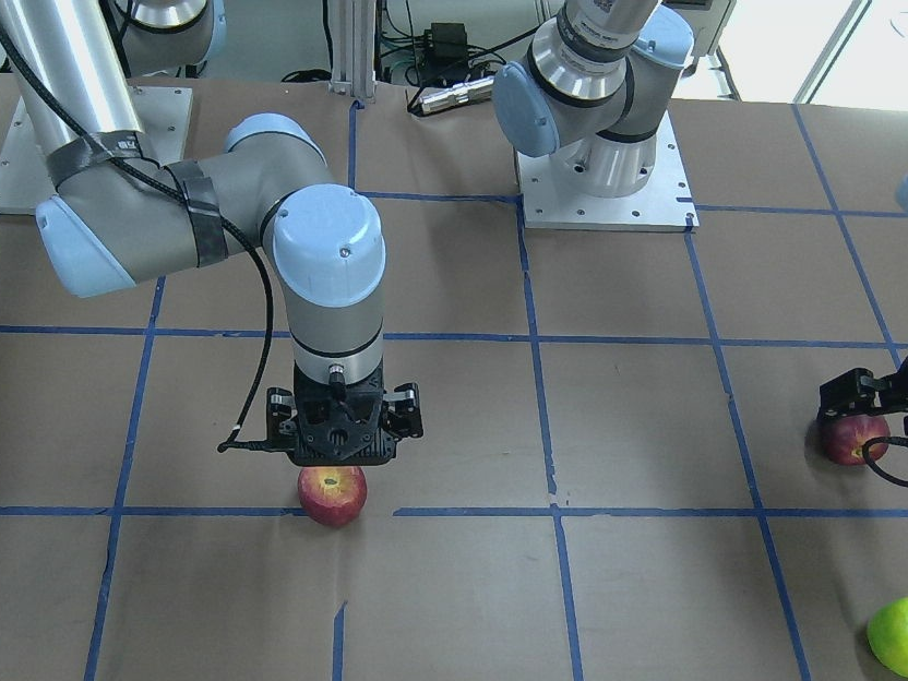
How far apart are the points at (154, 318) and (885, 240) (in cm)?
103.0
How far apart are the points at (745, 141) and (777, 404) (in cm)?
47.5
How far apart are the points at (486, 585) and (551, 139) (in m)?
0.528
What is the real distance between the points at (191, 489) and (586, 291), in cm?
57.2
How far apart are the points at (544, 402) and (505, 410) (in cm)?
5.0
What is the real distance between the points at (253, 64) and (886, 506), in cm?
205.5
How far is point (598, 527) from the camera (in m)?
0.861
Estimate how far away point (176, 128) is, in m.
1.126
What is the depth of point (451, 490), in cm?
87.1
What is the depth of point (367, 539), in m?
0.835
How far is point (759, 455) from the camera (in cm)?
91.0
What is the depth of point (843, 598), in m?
0.830
